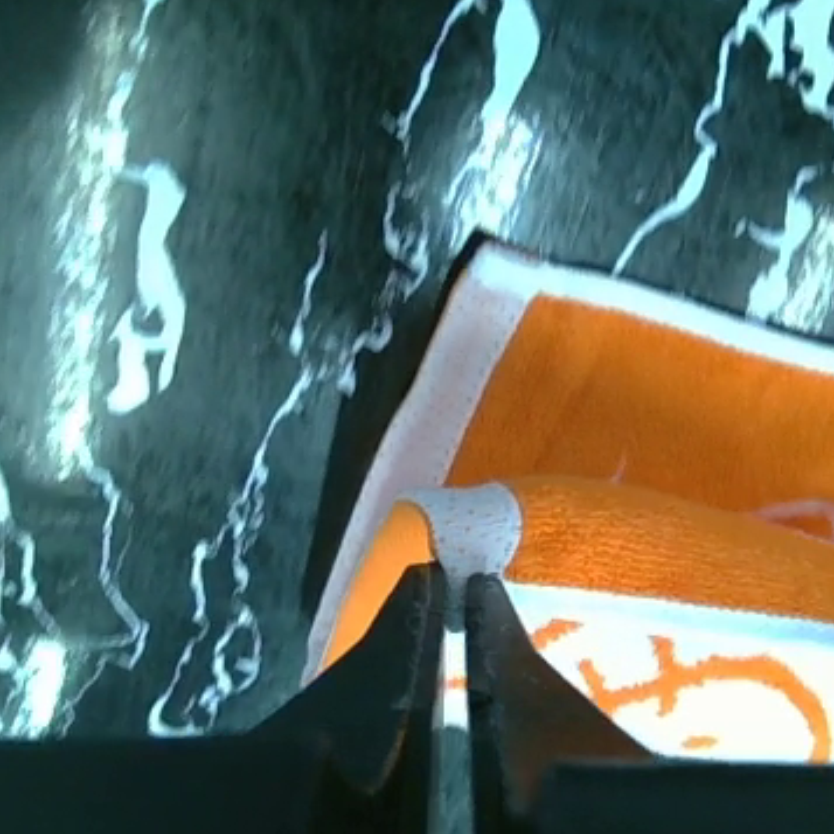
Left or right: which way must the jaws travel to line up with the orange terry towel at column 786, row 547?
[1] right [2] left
[1]

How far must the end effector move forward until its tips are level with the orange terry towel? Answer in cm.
2.8cm

